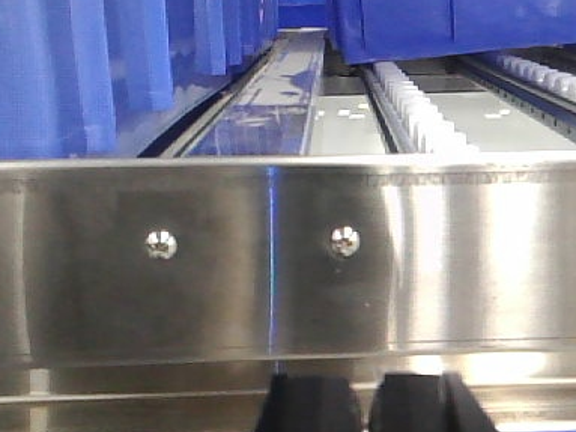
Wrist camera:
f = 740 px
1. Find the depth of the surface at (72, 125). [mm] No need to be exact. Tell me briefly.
Estimated at 272 mm.
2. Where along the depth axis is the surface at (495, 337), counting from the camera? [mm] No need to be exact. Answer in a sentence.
I'd estimate 237 mm.
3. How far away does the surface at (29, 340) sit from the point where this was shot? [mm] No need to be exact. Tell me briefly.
Depth: 240 mm.
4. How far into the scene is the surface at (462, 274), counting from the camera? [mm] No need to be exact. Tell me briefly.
Looks like 231 mm.
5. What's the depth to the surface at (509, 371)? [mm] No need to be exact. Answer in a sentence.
It's about 241 mm away.
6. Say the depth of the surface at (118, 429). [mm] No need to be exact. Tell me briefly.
Somewhere near 252 mm.
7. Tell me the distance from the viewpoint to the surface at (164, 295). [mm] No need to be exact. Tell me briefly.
Close to 237 mm.
